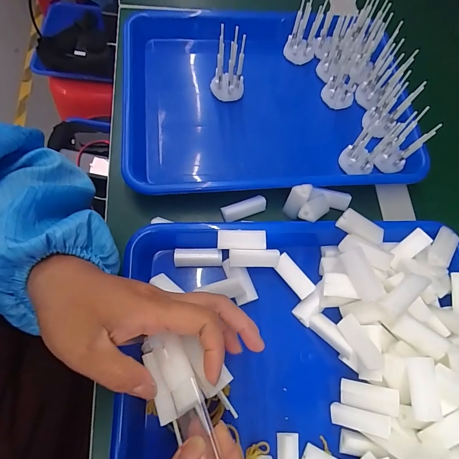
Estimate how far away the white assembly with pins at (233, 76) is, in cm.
35.2
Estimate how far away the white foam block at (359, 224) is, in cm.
30.6
